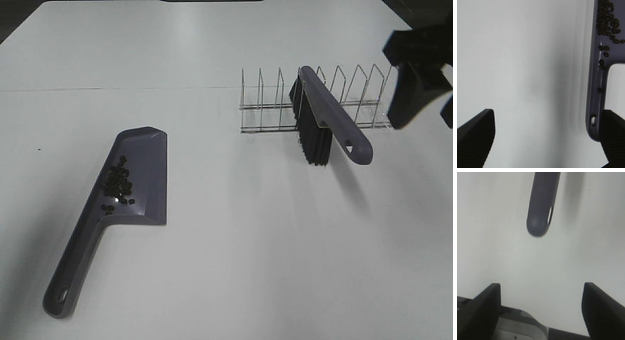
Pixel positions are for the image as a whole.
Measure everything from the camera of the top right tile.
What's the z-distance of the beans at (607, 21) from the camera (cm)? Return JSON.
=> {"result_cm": 31.7}
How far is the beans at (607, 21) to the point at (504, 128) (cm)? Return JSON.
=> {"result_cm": 28.3}
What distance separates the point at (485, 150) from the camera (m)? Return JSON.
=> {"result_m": 0.107}
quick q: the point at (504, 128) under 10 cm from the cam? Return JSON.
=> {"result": false}
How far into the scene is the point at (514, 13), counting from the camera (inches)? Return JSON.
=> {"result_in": 12.7}
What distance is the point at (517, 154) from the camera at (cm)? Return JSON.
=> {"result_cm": 34.3}
